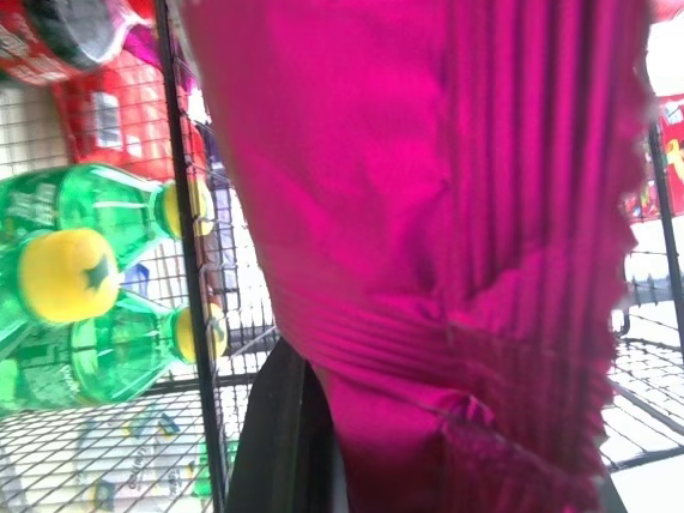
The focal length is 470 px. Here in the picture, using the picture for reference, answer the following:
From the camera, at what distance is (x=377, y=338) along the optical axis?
61 millimetres

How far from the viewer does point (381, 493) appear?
6.7 centimetres

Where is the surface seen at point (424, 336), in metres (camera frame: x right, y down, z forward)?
(0.010, 0.010, 0.060)

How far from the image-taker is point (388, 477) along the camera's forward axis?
0.216 feet

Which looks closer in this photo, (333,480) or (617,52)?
(617,52)

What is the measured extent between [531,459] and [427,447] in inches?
0.51

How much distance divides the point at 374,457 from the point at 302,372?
1.5 centimetres

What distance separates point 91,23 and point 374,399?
0.930ft

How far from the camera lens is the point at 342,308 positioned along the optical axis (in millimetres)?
62

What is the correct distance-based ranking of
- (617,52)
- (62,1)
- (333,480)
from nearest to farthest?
(617,52) < (333,480) < (62,1)

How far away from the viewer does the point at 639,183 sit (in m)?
0.050

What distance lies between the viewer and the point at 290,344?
70 millimetres

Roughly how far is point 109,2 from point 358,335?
0.275 m

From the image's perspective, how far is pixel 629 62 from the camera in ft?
0.151

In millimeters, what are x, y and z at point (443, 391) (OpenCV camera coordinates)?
(13, 18, 62)

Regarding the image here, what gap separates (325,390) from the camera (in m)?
0.067

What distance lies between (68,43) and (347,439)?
0.940 ft

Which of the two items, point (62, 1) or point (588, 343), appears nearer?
point (588, 343)

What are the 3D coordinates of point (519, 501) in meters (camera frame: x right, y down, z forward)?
(0.022, 0.030, 0.058)

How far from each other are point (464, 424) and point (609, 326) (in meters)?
0.022

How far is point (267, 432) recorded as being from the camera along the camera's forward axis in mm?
63

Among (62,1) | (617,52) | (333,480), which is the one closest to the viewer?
(617,52)

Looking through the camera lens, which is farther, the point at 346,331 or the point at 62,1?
the point at 62,1
